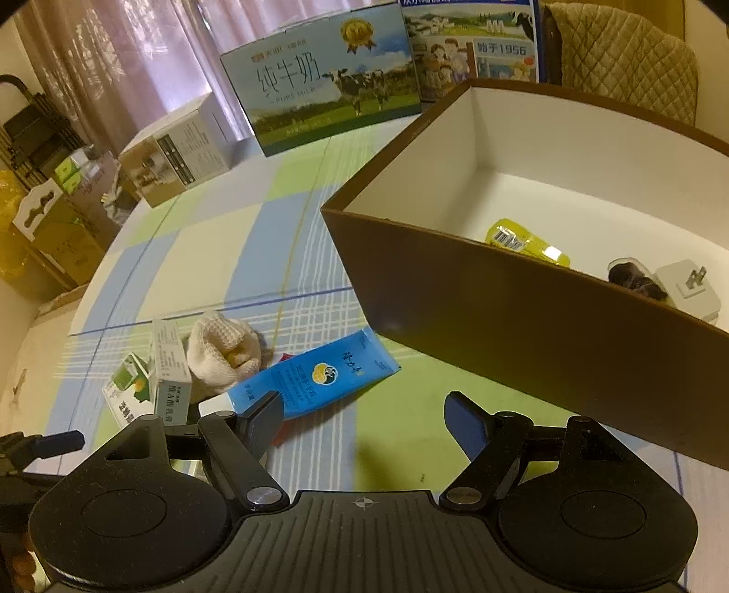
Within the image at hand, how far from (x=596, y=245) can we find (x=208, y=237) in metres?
0.45

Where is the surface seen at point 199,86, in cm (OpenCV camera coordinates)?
(-73.3, -102.5, 114.7)

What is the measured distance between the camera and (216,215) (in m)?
0.45

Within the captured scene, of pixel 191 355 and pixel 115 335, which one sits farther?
pixel 115 335

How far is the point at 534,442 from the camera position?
8.0cm

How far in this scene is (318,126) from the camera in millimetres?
486

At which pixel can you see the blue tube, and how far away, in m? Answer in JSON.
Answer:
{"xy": [314, 381], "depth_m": 0.232}

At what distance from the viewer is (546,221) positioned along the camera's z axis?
0.29 m

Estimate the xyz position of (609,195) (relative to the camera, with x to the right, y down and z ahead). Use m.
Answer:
(0.259, -0.127, 0.273)

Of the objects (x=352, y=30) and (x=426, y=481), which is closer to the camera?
(x=426, y=481)

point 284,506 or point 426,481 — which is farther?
point 426,481

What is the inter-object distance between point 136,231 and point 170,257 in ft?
0.62

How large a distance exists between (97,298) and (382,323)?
48.0 centimetres

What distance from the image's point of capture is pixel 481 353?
197 millimetres

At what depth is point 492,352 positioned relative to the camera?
7.41 inches

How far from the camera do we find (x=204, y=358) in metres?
0.23

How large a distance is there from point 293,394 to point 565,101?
0.34 m

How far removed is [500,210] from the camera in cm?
31.0

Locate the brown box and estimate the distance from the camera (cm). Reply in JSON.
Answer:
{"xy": [523, 310], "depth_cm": 14.4}
